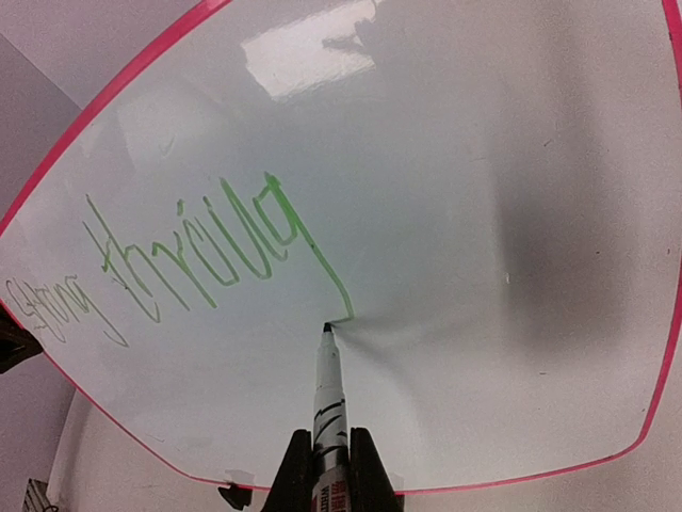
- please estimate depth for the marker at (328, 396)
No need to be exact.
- Maybe 11 centimeters.
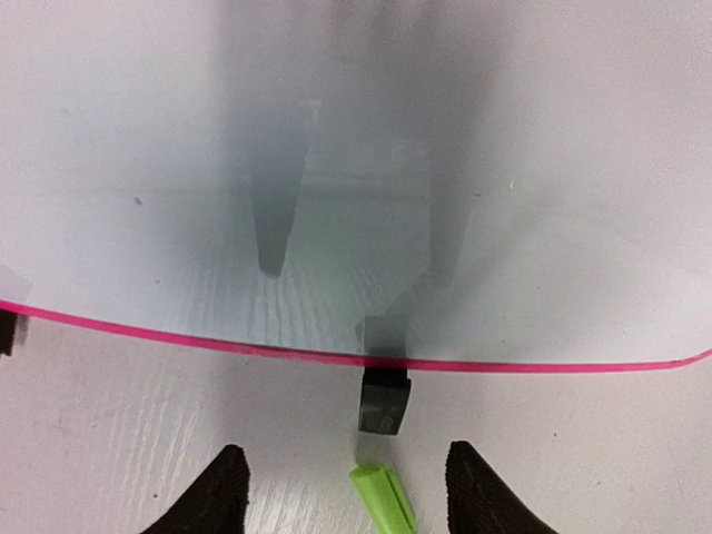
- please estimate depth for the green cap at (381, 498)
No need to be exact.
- Maybe 12 centimeters.
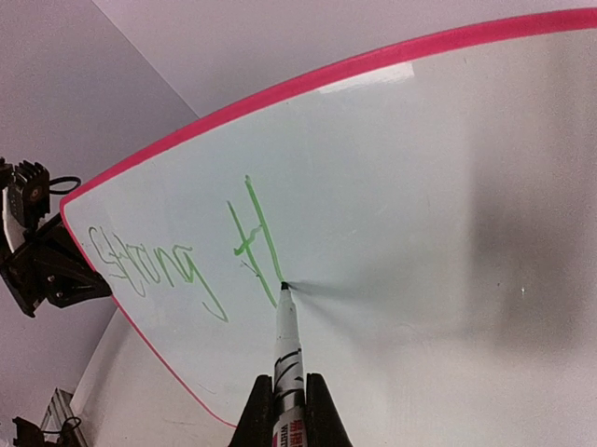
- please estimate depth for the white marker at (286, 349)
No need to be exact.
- Maybe 11 centimeters.
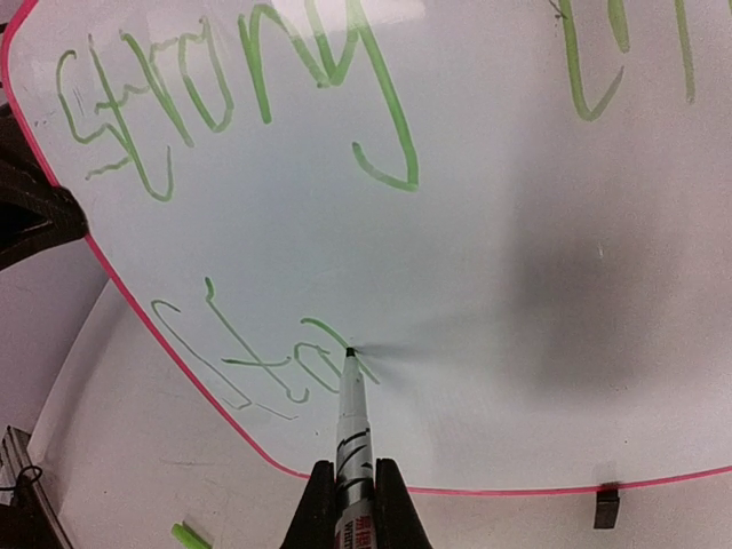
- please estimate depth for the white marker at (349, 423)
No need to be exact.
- Maybe 11 centimeters.
